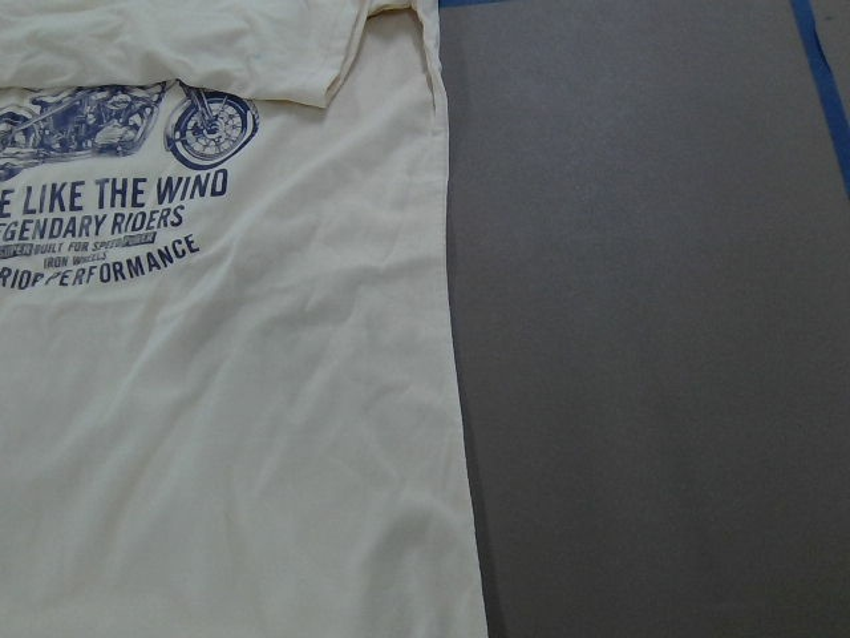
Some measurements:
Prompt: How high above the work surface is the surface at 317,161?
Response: It's 0.0 centimetres up.

